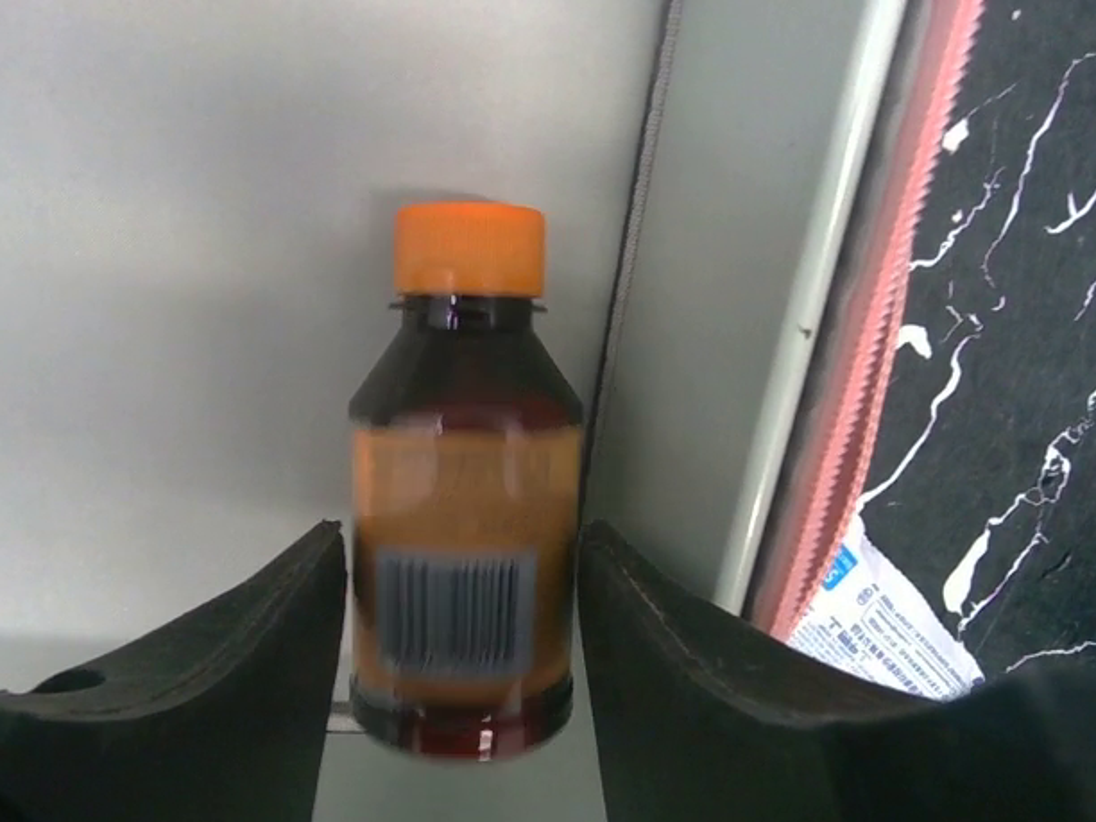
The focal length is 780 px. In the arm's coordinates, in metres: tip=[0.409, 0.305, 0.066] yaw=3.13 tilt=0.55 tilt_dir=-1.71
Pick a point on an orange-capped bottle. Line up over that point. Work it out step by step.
Orange-capped bottle: pixel (466, 403)
Spot straight below the gripper: (429, 529)
Error right in the image ≈ 0.006 m
Error up in the image ≈ 0.030 m
Image right, in the arm's axes = (cos(yaw), sin(yaw)) = (cos(3.13), sin(3.13)) = (-1.000, 0.012)
Image up, in the arm's axes = (-sin(yaw), cos(yaw)) = (-0.012, -1.000)
Move = error right * image right + error up * image up = 0.006 * (-1.000, 0.012) + 0.030 * (-0.012, -1.000) = (-0.006, -0.030) m
Target = tip + move = (0.409, 0.305) + (-0.006, -0.030) = (0.403, 0.275) m
Length of the move = sqrt((-0.006)^2 + (-0.030)^2) = 0.031 m
Lined up before the move (within 0.02 m)? 0.031 >= 0.02, so no
